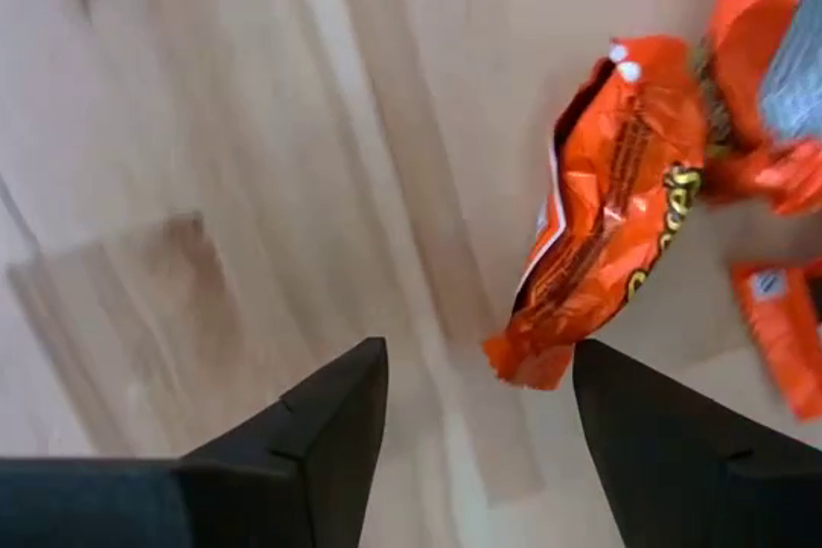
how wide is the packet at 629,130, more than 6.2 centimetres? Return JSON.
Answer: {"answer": false}
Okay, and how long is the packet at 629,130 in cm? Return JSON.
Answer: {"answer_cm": 7.6}
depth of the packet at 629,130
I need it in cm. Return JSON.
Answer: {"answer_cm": 9.5}
